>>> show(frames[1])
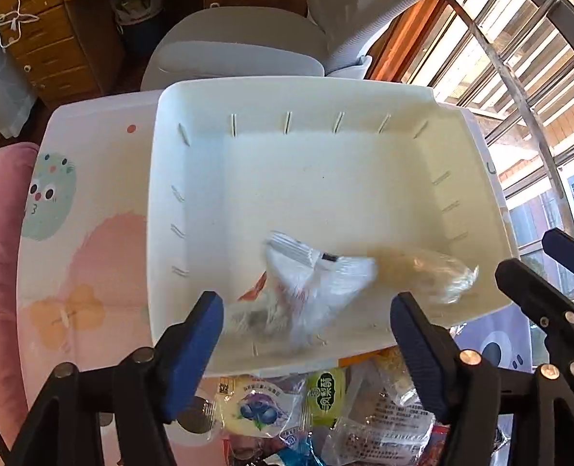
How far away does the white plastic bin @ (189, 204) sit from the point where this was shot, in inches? 11.6
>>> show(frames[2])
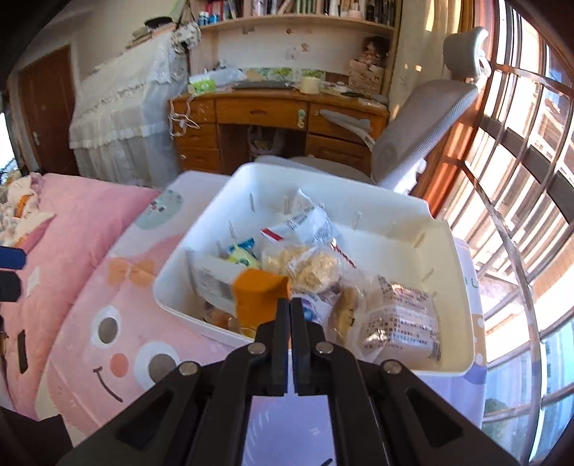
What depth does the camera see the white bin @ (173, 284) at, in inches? 7.8
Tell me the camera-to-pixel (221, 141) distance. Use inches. 43.6
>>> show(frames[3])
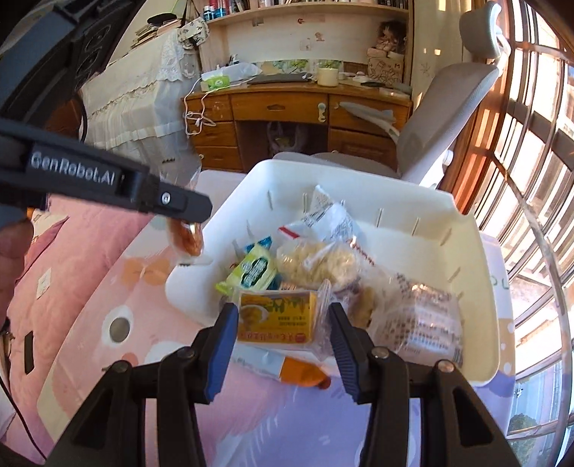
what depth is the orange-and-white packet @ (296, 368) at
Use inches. 6.7
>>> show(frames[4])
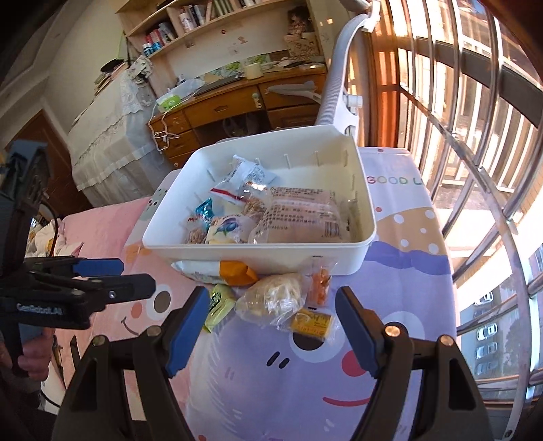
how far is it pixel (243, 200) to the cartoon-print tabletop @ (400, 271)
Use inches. 10.3
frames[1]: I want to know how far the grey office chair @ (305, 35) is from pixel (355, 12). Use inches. 11.1
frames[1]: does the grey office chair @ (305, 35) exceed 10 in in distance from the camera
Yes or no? Yes.
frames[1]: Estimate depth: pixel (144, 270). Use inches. 10.7
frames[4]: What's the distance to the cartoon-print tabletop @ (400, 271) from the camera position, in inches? 9.1
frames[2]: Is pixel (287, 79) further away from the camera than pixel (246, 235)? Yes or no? Yes.
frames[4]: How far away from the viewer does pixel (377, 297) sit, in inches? 8.8
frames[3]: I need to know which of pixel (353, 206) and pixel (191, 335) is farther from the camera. pixel (353, 206)
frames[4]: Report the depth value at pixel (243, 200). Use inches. 13.3
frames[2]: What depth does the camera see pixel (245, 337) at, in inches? 6.1
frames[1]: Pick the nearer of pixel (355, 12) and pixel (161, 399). pixel (161, 399)
